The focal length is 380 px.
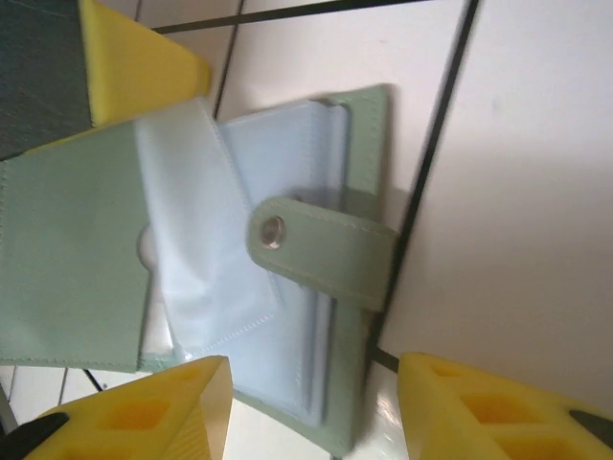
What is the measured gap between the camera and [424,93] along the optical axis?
10.3 centimetres

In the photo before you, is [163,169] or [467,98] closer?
[467,98]

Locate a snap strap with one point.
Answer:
[321, 249]

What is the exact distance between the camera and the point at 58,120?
0.364 ft

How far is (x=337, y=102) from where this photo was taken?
121 millimetres

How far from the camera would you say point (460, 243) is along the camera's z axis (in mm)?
94

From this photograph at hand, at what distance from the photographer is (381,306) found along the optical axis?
0.100 metres

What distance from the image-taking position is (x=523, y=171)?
0.086m

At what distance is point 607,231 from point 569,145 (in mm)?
20

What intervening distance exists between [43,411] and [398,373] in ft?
0.940

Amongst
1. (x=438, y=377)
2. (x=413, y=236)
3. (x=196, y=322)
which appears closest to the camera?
(x=438, y=377)

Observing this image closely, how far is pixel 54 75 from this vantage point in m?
0.107

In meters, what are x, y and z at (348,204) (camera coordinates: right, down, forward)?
(0.013, -0.009, 0.116)

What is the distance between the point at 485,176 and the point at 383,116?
0.035 m

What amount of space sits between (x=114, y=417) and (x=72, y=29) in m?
0.103

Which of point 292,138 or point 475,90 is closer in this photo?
point 475,90

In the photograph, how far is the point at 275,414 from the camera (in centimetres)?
12.5

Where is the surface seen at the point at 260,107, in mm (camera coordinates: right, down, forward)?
(-18, -48, 145)
